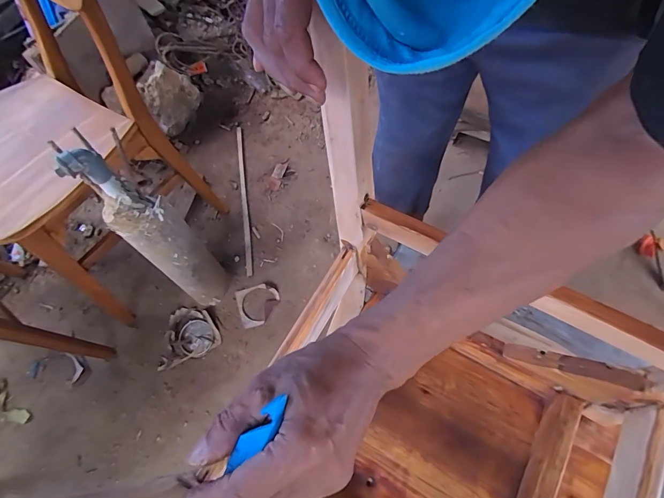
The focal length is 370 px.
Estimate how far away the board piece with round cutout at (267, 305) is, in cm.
106.7
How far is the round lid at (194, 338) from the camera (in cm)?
104.6
